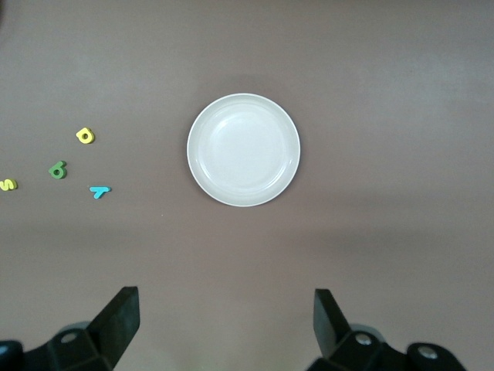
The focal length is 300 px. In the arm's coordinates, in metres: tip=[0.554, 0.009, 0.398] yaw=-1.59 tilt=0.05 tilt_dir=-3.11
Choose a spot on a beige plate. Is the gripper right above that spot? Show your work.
Beige plate: at (244, 150)
Spot straight below the gripper: (240, 182)
Error right in the image ~ 0.008 m
Error up in the image ~ 0.059 m
Image right, in the arm's axes = (cos(yaw), sin(yaw)) = (cos(-1.59), sin(-1.59)) = (-0.019, -1.000)
Image up, in the arm's axes = (-sin(yaw), cos(yaw)) = (1.000, -0.019)
Move = error right * image right + error up * image up = 0.008 * (-0.019, -1.000) + 0.059 * (1.000, -0.019) = (0.059, -0.009) m
Goal = tip + move = (0.554, 0.009) + (0.059, -0.009) = (0.613, 0.000) m
Length of the move = sqrt(0.059**2 + (-0.009)**2) = 0.060 m
Lined up (within 0.02 m)? 0.060 >= 0.02, so no
